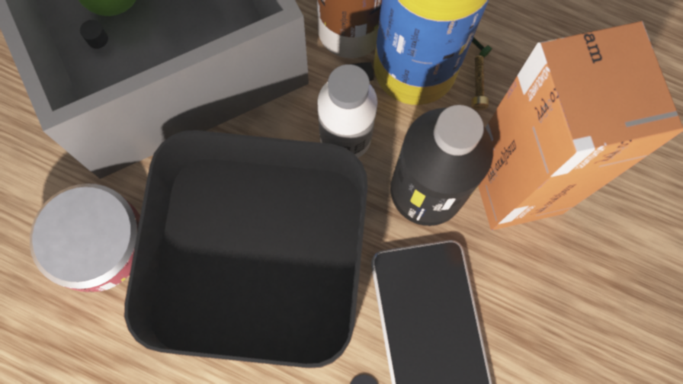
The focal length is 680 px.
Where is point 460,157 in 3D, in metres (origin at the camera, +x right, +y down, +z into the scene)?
(0.080, -0.023, 0.455)

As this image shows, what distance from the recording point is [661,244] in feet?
1.90

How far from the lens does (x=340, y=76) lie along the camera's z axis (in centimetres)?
49.4

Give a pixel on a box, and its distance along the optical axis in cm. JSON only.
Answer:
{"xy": [575, 123], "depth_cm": 38.3}

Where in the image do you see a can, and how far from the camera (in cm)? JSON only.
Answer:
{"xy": [84, 238], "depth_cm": 53.9}

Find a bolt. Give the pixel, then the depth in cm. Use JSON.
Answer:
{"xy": [479, 97], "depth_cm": 59.6}

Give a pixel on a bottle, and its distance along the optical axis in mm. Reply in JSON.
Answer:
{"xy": [347, 110], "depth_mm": 504}

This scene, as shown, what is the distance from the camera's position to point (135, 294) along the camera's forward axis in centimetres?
51.0

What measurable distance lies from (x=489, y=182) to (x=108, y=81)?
0.34m

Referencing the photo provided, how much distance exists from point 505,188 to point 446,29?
128mm

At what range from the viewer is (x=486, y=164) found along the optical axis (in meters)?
0.48

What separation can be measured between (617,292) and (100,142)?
43.6 cm

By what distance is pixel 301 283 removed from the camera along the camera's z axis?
1.852 ft

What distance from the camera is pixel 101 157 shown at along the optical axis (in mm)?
551

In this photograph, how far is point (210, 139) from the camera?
538mm

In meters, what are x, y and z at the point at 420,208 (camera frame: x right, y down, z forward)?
(0.061, 0.013, 0.532)

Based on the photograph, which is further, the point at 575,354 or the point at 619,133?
the point at 575,354

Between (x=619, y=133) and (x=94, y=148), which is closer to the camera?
(x=619, y=133)

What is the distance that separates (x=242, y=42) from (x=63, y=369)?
0.30 metres

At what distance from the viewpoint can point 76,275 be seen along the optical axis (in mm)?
532

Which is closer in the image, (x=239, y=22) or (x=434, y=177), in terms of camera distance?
(x=434, y=177)
